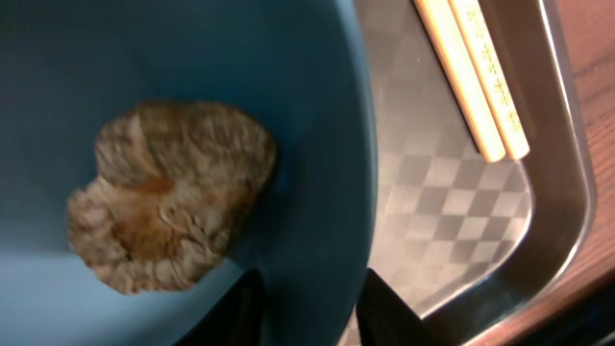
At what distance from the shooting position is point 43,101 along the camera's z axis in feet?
0.270

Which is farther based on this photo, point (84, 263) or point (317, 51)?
point (84, 263)

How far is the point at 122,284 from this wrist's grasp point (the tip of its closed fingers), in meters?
0.057

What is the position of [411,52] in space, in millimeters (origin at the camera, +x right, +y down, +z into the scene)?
(31, -37, 95)

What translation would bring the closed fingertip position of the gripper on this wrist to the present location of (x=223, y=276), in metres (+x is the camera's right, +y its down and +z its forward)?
(-0.028, 0.000, 0.008)

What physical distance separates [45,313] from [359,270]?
0.104 m

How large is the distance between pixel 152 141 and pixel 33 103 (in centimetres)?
3.3

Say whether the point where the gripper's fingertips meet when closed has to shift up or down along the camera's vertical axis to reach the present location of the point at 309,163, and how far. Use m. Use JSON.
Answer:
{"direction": "up", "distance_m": 0.036}

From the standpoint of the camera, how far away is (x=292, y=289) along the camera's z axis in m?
0.087

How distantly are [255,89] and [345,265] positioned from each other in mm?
52

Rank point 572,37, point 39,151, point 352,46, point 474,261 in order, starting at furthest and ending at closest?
point 474,261 → point 572,37 → point 39,151 → point 352,46

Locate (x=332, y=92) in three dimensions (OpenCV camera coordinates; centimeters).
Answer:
(0.5, -1.8, 7.0)

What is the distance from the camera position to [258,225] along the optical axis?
103mm

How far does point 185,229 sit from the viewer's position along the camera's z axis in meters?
0.088

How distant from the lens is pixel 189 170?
8.5 centimetres

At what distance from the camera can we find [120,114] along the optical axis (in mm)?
87

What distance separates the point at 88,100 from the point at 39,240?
0.048m

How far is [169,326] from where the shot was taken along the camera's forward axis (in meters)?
0.108

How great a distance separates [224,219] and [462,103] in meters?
0.085

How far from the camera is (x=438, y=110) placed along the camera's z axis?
105 millimetres

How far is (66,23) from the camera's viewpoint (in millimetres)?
76

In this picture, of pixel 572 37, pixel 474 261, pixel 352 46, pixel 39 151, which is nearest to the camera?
pixel 352 46

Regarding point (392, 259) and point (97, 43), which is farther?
point (392, 259)

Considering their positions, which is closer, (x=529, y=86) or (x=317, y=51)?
(x=317, y=51)

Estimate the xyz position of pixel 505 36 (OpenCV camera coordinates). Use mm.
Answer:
(61, -43, 96)

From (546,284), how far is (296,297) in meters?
0.117

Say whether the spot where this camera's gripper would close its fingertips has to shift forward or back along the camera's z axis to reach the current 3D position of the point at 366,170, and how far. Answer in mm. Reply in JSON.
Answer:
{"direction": "back", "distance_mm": 27}
